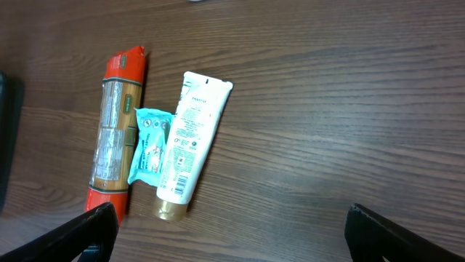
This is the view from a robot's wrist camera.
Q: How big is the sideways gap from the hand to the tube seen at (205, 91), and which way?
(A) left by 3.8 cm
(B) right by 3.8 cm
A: (A) left by 3.8 cm
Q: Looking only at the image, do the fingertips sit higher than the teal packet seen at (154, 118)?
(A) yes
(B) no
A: (B) no
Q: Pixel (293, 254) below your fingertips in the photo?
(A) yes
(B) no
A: (A) yes
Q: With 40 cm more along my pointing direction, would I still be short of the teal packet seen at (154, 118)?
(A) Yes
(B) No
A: (B) No
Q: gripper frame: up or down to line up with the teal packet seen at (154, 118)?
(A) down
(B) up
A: (A) down
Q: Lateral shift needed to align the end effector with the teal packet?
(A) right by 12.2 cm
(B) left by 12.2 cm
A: (B) left by 12.2 cm
